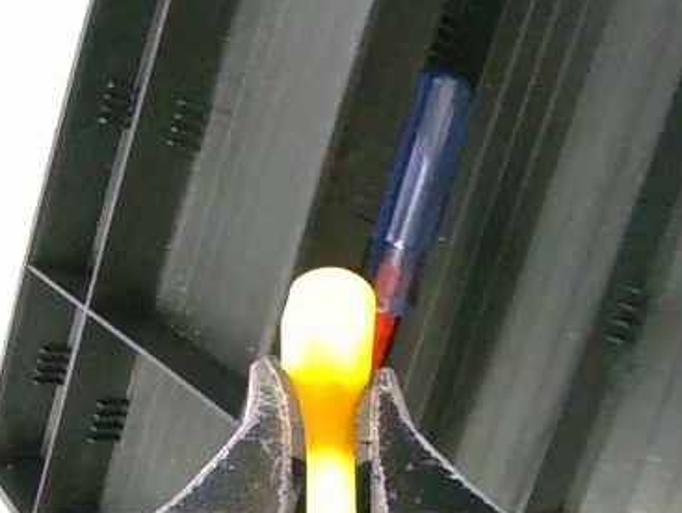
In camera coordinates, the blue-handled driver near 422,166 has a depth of 0.240 m.
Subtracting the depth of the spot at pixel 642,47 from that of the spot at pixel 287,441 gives -0.105 m.
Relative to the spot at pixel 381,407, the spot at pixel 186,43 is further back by 0.134 m.
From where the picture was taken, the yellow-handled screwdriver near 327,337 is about 0.129 m away.
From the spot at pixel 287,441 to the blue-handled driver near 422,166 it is 0.152 m.
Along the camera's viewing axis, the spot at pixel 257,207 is 0.233 m out.
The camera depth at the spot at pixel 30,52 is 0.581 m.
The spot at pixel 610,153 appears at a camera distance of 0.209 m.
